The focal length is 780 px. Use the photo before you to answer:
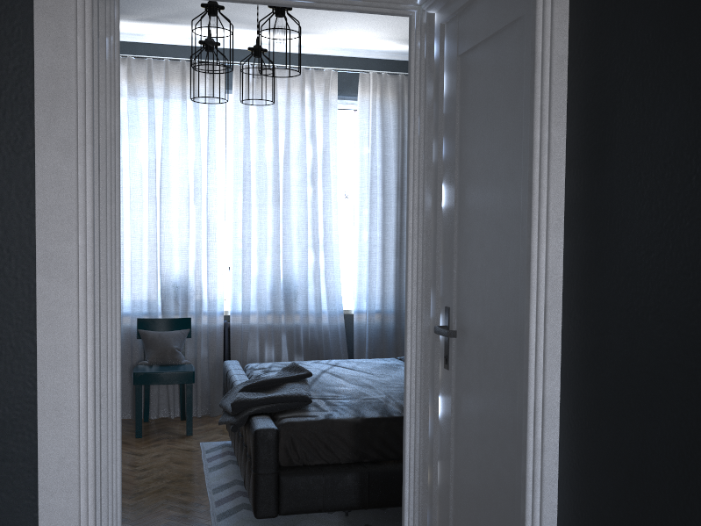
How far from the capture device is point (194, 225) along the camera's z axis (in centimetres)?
608

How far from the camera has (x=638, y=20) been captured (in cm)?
151

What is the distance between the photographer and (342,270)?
6.82m

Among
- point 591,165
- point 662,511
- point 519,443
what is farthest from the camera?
point 519,443

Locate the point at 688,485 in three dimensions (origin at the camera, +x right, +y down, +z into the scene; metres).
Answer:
(0.59, 0.39, 1.35)

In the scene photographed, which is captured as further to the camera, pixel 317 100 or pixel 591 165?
pixel 317 100

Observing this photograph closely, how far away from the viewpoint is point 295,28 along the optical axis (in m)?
5.93

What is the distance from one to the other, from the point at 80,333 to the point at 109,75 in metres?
1.17

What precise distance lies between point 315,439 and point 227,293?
3.15m

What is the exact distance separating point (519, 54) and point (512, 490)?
118 cm

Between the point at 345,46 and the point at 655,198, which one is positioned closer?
the point at 655,198

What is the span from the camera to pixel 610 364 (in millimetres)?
1593

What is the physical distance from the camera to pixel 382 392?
159 inches

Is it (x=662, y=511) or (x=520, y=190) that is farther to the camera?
(x=520, y=190)

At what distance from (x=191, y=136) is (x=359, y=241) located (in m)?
1.56

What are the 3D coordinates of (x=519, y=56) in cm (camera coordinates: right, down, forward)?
(45, -55, 209)

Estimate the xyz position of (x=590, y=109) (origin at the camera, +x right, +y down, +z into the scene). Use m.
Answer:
(0.52, -0.33, 1.68)

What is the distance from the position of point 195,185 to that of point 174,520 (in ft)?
9.56

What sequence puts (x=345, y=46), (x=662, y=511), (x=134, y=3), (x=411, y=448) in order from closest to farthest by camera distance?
(x=662, y=511)
(x=411, y=448)
(x=134, y=3)
(x=345, y=46)

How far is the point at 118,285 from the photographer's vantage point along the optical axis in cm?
251

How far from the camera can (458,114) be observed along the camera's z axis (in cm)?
253

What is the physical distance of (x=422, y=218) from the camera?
8.87 feet

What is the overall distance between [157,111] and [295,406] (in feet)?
10.4
